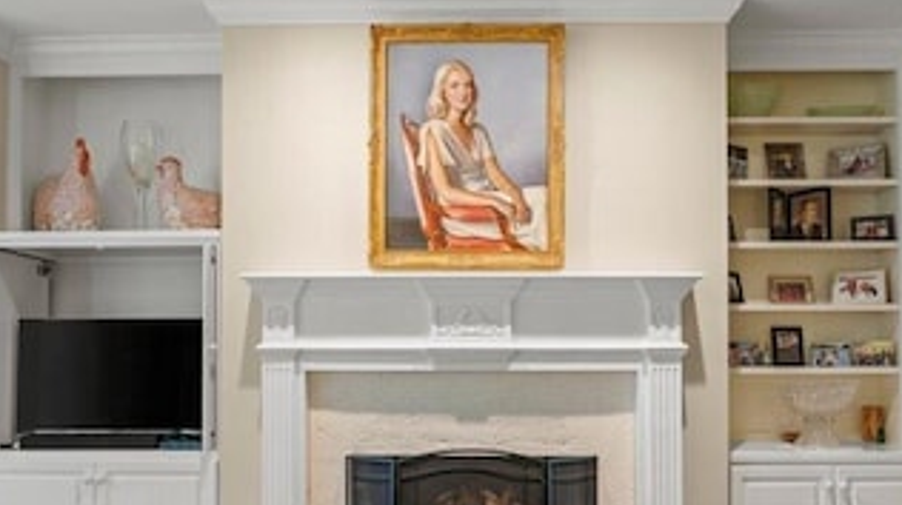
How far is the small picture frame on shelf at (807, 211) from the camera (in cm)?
482.4
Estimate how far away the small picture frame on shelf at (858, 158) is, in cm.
485.9
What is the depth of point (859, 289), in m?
4.828
